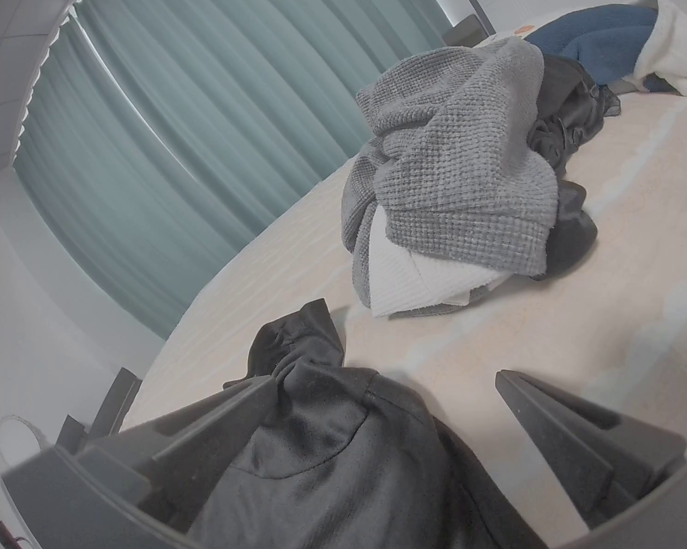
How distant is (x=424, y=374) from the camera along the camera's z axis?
4.79 inches

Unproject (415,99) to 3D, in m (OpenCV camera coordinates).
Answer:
(0.044, -0.115, 0.129)

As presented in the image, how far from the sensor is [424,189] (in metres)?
0.096

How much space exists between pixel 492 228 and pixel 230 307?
0.583 m

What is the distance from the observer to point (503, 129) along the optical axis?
0.080 meters

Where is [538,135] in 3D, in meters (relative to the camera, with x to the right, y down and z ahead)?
(0.135, -0.098, 0.118)

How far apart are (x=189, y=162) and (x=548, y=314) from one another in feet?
5.565

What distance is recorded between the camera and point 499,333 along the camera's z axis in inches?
4.12

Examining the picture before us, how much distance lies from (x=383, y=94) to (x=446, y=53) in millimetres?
58

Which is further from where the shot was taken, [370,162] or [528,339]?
[370,162]

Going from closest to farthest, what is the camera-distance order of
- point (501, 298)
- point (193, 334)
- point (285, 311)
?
point (501, 298)
point (285, 311)
point (193, 334)

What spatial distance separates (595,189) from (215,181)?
163.0 cm

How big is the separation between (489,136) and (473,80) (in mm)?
42

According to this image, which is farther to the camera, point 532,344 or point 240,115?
point 240,115

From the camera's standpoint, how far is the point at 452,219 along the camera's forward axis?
0.300 ft

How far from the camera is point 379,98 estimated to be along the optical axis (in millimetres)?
153

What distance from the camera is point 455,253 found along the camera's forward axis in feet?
0.321

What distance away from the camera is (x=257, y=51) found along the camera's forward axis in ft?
2.988

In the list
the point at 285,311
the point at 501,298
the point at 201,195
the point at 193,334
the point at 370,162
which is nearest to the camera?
the point at 501,298

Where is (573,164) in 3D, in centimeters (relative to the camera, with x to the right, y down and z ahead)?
(18.3, -8.7, 12.6)

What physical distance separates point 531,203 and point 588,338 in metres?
0.066

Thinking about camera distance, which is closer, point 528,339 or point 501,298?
point 528,339

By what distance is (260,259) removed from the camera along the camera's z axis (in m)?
0.717
